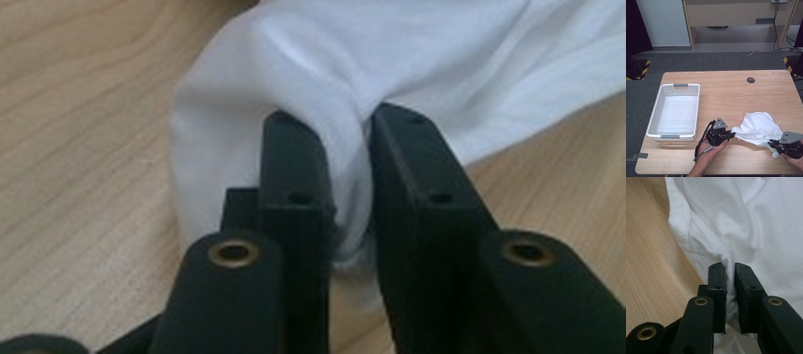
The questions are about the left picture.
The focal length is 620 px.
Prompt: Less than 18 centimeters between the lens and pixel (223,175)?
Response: Yep

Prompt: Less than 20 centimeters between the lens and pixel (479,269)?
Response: Yep

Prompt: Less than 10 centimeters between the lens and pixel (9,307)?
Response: Nope

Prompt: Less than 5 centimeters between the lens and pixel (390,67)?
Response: Nope

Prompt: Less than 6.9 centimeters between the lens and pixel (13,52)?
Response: Nope

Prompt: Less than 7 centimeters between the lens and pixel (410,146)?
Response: Nope

